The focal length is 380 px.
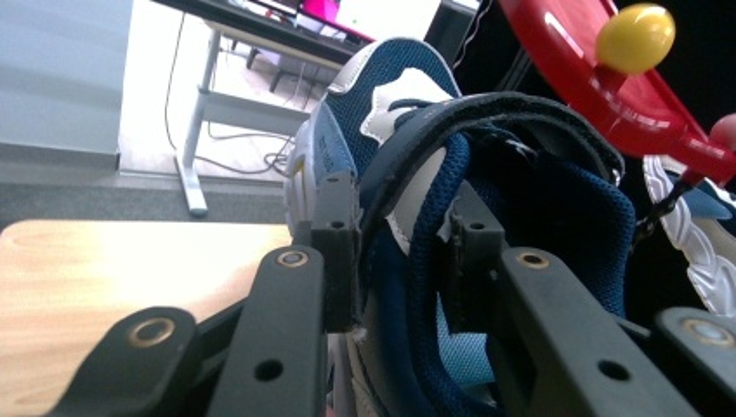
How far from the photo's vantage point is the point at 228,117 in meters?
1.712

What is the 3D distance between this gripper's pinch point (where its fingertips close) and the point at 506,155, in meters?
0.051

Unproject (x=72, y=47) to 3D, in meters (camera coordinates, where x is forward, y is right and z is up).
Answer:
(1.222, -0.967, 0.526)

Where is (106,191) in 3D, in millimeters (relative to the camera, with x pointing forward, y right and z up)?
(1397, -975, 62)

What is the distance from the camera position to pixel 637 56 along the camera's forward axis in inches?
6.86

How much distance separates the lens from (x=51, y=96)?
1267mm

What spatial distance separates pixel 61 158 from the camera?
138.4 centimetres

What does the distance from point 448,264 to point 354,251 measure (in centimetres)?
2.2

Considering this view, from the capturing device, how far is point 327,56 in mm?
1086

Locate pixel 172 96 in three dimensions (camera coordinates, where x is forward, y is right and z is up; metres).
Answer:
(1.754, -0.913, 0.525)

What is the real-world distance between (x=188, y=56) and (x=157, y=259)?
5.097 ft

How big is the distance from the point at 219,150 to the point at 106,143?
629mm

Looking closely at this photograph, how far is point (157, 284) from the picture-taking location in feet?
1.227

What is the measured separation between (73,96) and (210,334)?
1.639 metres

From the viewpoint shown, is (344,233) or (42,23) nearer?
(344,233)

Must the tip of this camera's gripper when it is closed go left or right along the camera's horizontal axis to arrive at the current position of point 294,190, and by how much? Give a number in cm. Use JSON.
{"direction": "left", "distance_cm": 3.7}

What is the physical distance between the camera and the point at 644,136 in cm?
19.5

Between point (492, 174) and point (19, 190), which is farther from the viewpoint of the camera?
point (19, 190)

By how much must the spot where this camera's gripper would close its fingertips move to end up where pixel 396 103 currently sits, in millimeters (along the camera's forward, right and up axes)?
(49, 7, 39)

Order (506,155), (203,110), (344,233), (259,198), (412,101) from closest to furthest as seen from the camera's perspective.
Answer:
1. (344,233)
2. (506,155)
3. (412,101)
4. (203,110)
5. (259,198)

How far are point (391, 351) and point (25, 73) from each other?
1.626 metres

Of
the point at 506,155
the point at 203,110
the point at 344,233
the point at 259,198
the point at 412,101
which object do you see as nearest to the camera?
the point at 344,233

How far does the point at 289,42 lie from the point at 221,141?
127.2 centimetres

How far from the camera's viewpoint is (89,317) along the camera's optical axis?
31.8 cm

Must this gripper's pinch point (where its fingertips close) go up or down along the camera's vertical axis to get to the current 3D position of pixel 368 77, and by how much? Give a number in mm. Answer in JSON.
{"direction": "up", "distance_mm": 54}

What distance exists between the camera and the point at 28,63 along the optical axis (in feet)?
3.893
